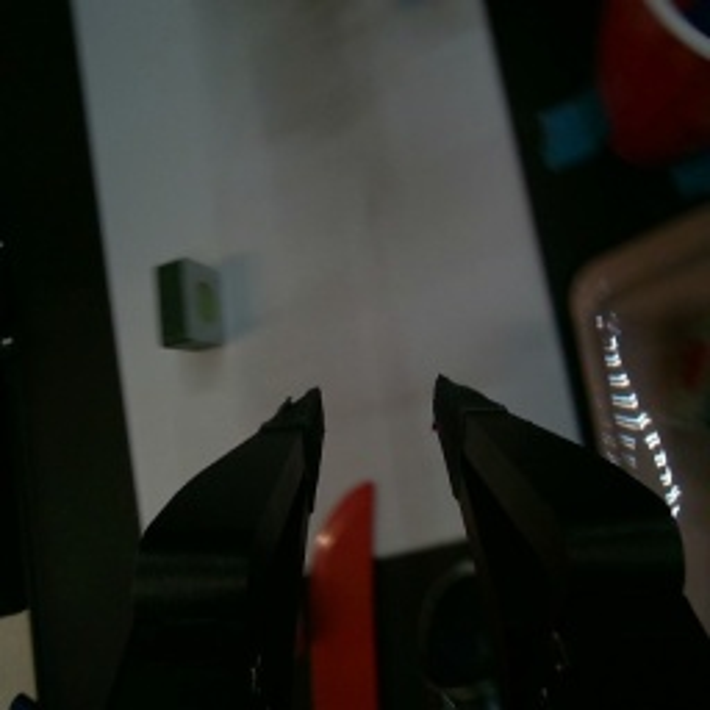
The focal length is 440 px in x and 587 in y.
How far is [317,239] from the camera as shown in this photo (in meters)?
0.262

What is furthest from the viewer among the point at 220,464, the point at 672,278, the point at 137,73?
the point at 137,73

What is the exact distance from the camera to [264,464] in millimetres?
95

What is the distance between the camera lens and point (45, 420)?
0.312 m

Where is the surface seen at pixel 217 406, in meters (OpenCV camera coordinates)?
(-0.089, 0.024, 0.276)

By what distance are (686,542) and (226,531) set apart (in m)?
0.231

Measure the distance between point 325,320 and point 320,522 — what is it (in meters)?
0.090

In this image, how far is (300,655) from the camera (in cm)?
25.5

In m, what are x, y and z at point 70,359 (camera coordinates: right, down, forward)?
(-0.205, 0.002, 0.307)

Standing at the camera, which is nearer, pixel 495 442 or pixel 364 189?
pixel 495 442

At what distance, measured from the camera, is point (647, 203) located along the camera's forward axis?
0.218 meters

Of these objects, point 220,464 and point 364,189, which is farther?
point 364,189

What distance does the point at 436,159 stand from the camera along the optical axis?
0.805 ft

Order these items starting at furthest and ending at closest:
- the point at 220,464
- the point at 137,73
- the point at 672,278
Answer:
the point at 137,73, the point at 672,278, the point at 220,464

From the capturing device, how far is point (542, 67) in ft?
0.763

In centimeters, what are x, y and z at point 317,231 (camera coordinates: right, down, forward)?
(-2.4, -5.6, 26.2)

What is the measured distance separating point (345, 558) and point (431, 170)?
174mm

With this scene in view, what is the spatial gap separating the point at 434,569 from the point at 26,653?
297 mm

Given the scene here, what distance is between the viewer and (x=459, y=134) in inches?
9.55

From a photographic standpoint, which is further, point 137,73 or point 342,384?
point 137,73

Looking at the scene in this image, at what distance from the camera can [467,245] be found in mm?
240

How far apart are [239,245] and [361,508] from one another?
5.65 inches

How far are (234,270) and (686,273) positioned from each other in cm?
25.0
